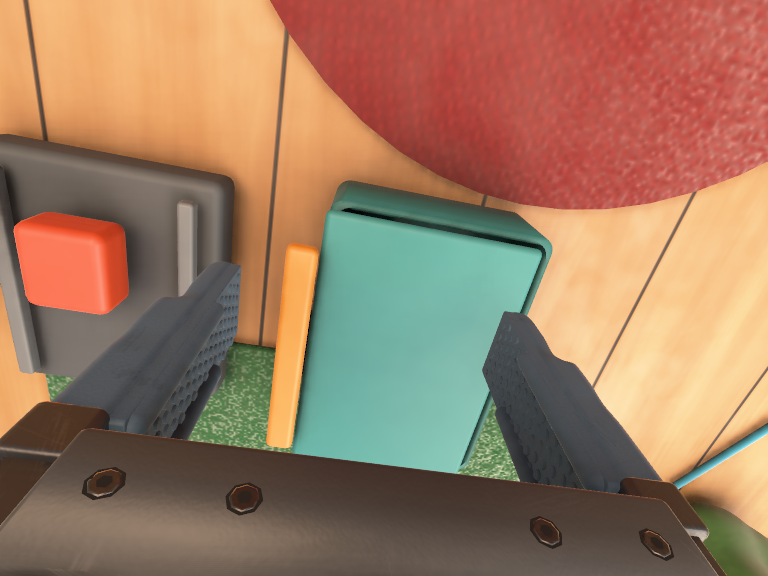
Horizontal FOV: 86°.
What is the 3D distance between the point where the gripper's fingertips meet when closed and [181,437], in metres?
0.072

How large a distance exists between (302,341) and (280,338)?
1.0 cm

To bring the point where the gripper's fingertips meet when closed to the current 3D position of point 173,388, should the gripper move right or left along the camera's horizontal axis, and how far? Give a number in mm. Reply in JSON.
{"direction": "left", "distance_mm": 40}

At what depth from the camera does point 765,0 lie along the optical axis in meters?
0.196

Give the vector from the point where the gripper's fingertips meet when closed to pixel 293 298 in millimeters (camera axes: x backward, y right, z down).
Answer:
(-35, -36, -8)

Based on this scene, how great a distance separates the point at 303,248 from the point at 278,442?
0.374 ft

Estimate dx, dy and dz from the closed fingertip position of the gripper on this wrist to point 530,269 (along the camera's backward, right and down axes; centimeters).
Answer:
(-4.1, 7.4, -2.1)

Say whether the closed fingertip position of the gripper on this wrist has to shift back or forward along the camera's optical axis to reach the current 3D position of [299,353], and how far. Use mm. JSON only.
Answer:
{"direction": "forward", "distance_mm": 48}

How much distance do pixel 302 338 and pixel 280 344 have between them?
1.1 cm

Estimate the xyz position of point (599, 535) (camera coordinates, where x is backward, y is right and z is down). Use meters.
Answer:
(-0.061, 0.032, 0.037)

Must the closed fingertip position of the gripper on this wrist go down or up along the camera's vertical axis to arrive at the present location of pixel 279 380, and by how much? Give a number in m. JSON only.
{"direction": "down", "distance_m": 0.034}

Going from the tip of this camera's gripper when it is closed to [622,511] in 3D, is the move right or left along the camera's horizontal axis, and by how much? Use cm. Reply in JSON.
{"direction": "right", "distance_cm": 4.3}

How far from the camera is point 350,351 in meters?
0.212

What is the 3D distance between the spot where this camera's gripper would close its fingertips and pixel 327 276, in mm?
50

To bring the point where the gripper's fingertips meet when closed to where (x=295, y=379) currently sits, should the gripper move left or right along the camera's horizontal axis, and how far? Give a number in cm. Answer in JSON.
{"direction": "left", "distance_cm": 4.0}

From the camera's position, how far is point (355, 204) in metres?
0.188

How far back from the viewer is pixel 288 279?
0.184 m

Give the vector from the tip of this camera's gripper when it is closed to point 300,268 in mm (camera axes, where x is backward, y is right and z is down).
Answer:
(-28, -32, -21)

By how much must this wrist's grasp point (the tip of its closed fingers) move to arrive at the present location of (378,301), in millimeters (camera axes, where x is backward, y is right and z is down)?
(-47, 2, -6)

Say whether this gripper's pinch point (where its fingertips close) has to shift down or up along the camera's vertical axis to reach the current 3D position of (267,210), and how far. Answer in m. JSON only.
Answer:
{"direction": "up", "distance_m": 0.057}
